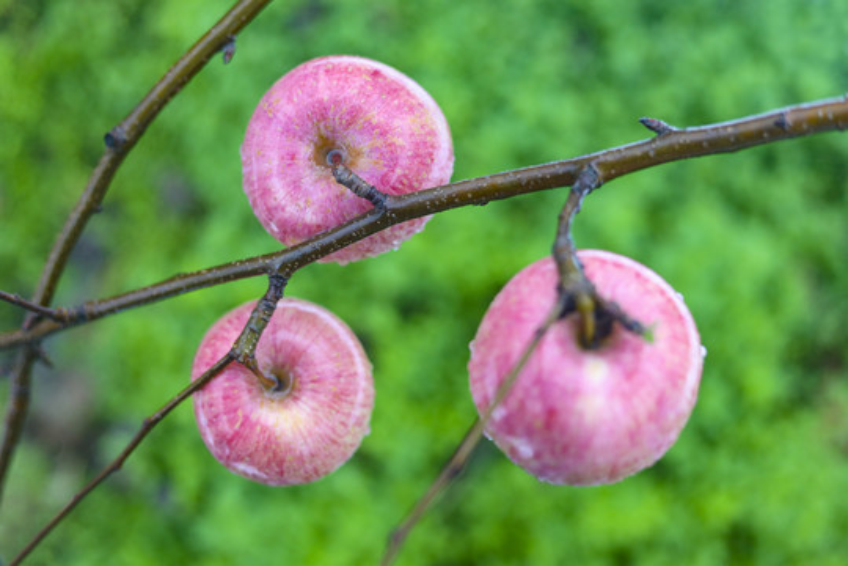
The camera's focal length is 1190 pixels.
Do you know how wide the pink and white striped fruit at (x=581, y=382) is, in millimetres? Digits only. 71
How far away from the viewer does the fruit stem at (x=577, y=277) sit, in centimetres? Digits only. 34.6
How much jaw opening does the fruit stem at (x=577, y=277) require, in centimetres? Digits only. 0.8
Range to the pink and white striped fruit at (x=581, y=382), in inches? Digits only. 14.2
